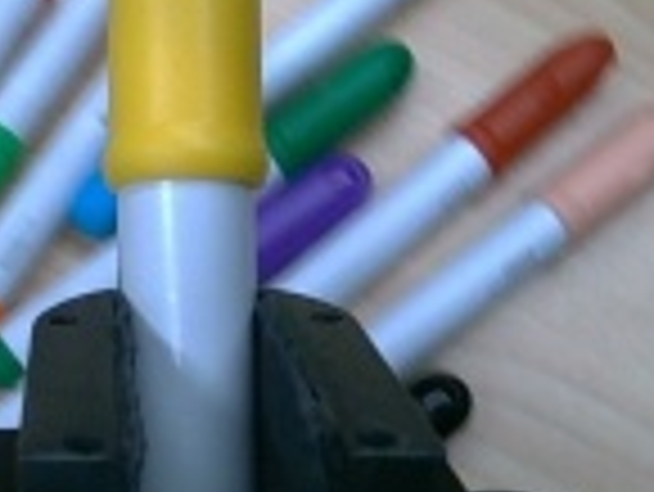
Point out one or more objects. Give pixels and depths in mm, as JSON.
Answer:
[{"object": "yellow-capped white marker", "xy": [187, 119], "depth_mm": 106}]

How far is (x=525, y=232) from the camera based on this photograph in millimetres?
255

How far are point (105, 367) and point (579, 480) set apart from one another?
181mm

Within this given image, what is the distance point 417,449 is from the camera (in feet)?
0.257

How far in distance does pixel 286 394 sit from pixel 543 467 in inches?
6.62

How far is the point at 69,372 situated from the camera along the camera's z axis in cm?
8.5

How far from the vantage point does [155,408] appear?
9.9 cm

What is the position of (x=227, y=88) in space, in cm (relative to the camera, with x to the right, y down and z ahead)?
(-1.1, -1.7, 10.9)

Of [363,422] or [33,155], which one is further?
[33,155]

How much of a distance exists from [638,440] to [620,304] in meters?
0.033

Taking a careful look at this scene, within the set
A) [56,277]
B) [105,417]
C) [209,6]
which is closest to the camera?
[105,417]

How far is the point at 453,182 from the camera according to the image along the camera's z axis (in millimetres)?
252

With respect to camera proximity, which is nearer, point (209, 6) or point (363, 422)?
point (363, 422)

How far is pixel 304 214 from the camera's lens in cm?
24.4

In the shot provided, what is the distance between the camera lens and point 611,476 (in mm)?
246

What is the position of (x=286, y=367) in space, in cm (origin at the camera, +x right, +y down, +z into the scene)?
(-0.4, 1.1, 9.1)

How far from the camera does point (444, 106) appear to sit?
27.4cm

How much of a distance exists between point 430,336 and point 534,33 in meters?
0.091
